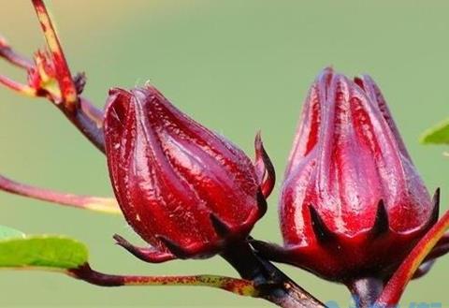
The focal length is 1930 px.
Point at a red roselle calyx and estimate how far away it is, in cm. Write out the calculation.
Pixel: (349, 186)
Opposite edges: (347, 78), (351, 282)
Size in pixels = sqrt((351 - 347)^2 + (282 - 78)^2) = 204 px
Actual size: about 4.0 cm
Distance = focal length * actual size / size in pixels = 1930 * 4.0 / 204 = 37.8 cm
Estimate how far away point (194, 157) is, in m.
0.374
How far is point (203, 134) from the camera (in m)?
0.377
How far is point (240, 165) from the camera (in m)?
0.376
